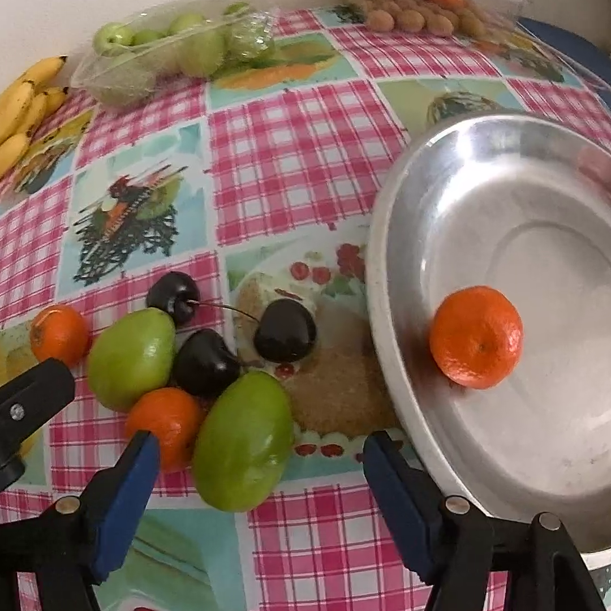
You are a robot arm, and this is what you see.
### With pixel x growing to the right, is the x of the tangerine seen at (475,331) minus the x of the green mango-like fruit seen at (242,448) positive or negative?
Positive.

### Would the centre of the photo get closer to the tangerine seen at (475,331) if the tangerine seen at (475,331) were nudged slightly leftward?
Yes.

